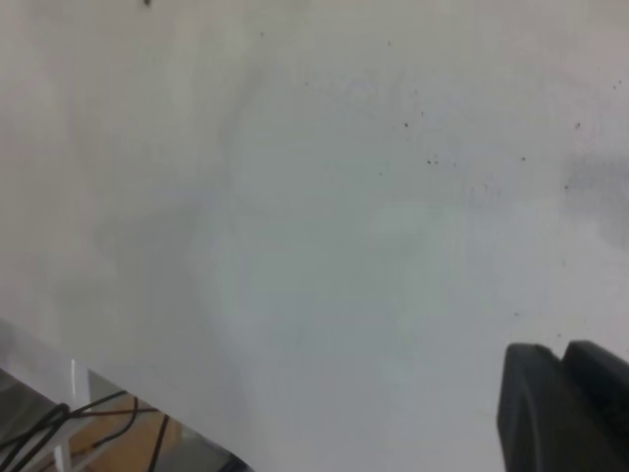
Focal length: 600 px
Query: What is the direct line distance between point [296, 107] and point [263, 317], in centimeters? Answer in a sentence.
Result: Point [296, 107] and point [263, 317] sit about 10.8 cm from each other.
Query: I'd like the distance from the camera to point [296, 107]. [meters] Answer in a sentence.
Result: The z-distance from the camera to point [296, 107] is 0.246 m.
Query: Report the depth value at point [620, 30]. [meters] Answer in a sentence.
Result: The camera is separated from point [620, 30] by 0.181 m.
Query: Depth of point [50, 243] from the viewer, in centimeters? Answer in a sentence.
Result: The camera is separated from point [50, 243] by 36.6 cm.
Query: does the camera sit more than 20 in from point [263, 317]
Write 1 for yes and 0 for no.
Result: 0
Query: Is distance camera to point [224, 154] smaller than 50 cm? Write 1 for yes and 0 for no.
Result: 1
